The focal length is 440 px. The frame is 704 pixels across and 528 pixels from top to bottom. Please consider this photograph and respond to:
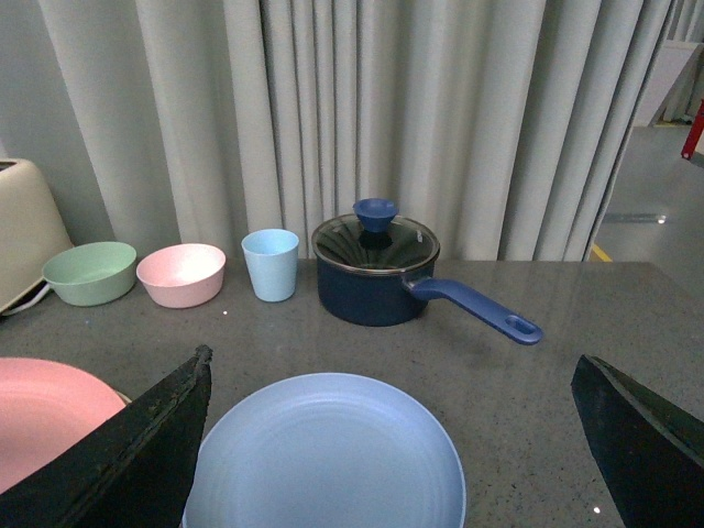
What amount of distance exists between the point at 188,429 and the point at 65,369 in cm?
42.5

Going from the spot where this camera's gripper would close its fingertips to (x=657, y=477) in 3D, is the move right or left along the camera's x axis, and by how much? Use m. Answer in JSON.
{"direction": "right", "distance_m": 0.045}

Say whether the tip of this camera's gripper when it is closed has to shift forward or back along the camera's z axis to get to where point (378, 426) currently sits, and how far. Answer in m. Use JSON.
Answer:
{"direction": "forward", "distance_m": 0.324}

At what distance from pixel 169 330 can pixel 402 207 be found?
39.2 cm

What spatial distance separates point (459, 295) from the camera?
47.3cm

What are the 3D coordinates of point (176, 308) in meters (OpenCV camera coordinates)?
(-0.240, 0.054, 0.597)

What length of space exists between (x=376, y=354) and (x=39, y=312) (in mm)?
458

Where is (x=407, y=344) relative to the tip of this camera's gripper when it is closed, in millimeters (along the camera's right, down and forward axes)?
(60, 71, 441)

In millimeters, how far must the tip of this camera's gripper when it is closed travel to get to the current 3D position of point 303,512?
307

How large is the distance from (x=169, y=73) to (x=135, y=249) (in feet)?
0.972

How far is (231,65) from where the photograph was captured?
0.567 m

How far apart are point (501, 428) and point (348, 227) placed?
0.326 m

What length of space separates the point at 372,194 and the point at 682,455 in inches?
24.29

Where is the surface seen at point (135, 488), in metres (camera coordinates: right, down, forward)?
(-0.035, 0.036, 0.071)

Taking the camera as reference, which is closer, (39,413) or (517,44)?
(39,413)

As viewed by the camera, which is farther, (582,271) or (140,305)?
(582,271)

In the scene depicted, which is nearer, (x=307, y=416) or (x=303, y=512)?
(x=303, y=512)

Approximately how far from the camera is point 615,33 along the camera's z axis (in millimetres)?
539

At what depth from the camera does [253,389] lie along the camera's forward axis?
0.473 meters

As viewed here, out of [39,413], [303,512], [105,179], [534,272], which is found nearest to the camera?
[303,512]

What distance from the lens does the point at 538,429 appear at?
43.1 centimetres

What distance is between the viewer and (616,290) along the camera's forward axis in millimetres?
659

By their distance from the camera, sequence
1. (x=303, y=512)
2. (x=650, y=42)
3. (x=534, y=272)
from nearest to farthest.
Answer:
1. (x=303, y=512)
2. (x=650, y=42)
3. (x=534, y=272)

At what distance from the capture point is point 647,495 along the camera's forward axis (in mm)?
78

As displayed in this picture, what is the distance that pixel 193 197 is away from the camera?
659 mm

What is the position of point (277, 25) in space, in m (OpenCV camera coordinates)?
(-0.092, -0.301, 0.537)

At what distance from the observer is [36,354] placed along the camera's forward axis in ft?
1.687
